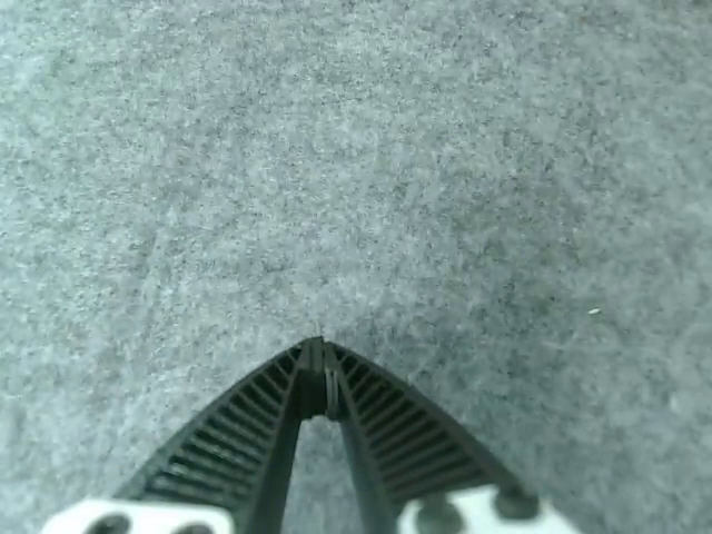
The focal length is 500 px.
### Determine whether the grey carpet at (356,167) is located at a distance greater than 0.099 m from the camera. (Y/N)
Y

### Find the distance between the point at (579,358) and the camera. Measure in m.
Approx. 0.164 m

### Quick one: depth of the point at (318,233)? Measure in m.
Approx. 0.174 m

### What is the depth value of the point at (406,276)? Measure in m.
Approx. 0.170 m

